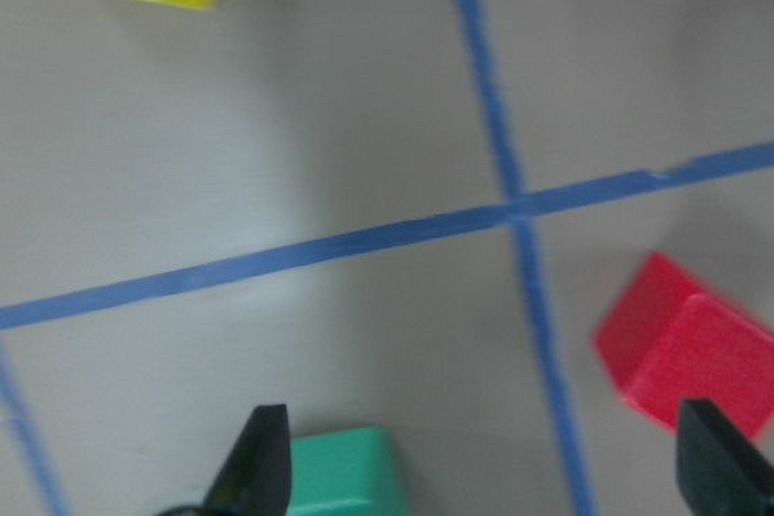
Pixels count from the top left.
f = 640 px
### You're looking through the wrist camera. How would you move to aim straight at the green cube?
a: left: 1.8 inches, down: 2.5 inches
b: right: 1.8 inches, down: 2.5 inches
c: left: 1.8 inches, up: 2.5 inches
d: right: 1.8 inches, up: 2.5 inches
a

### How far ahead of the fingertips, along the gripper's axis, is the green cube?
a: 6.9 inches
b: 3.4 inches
b

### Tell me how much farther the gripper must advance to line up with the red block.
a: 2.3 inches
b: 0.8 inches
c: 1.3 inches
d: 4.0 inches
a

